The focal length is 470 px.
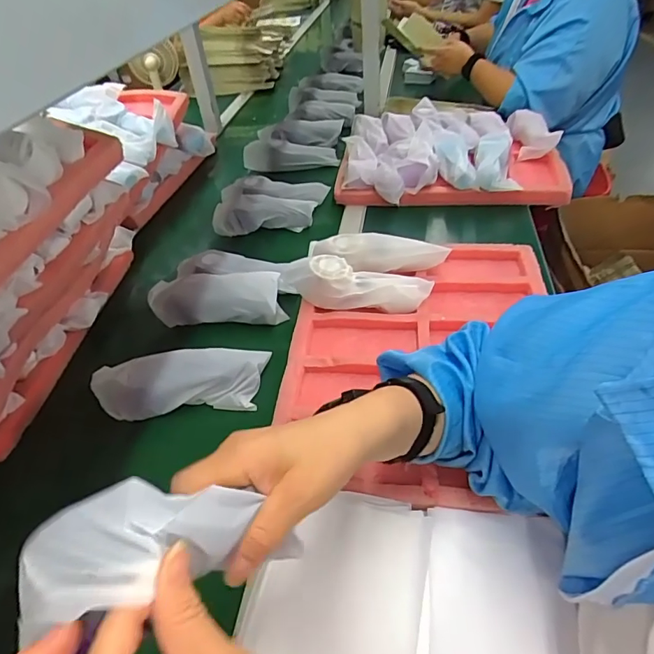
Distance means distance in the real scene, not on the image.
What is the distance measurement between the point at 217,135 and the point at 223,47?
36.6 cm

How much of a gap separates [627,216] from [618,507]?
1.440 metres

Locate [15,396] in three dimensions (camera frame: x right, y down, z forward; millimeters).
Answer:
(-381, 85, 574)

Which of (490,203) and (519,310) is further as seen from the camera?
(490,203)

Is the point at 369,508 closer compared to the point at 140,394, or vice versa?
the point at 369,508

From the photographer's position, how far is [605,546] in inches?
11.05

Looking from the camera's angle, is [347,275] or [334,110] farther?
[334,110]

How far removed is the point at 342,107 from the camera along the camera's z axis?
50.42 inches

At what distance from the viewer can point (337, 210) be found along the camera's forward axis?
944mm

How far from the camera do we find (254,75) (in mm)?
1600

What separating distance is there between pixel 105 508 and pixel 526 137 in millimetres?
1023

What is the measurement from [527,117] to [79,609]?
111.6cm

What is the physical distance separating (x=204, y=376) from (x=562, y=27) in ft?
3.954

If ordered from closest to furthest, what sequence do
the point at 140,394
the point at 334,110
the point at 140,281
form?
the point at 140,394 < the point at 140,281 < the point at 334,110

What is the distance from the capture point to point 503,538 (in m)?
0.407

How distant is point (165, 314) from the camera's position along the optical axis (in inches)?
27.13

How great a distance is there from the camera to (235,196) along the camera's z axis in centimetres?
90.3

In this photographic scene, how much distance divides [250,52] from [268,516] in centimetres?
165.4

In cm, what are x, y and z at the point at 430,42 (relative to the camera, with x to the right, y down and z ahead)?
(29.1, -79.6, 131.8)

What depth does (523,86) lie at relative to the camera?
116.8cm

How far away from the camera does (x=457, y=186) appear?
2.825ft

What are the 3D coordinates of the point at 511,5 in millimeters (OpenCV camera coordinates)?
(534, -930, 1359)

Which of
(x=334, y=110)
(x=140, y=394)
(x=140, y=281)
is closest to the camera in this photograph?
(x=140, y=394)
